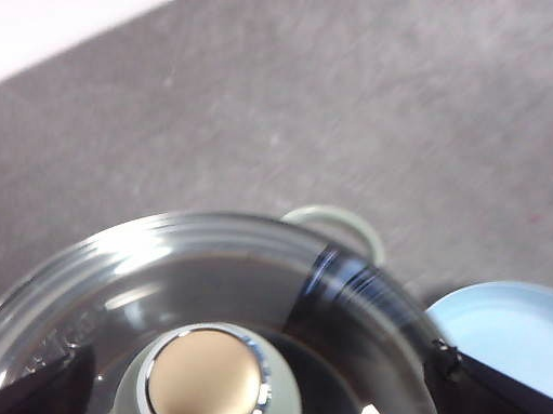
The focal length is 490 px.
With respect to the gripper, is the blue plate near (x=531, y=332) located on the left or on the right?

right

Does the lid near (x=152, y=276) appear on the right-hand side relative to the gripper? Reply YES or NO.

NO

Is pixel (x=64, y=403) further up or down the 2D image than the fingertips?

down

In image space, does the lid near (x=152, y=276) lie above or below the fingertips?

above

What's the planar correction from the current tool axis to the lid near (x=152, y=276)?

left: 62 millimeters, down: 34 millimeters

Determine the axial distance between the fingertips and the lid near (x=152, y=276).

~142 millimeters

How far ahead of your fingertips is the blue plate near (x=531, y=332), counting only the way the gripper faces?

~237 millimeters

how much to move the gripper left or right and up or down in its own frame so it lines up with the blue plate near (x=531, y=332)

right: 216 millimeters, down: 122 millimeters

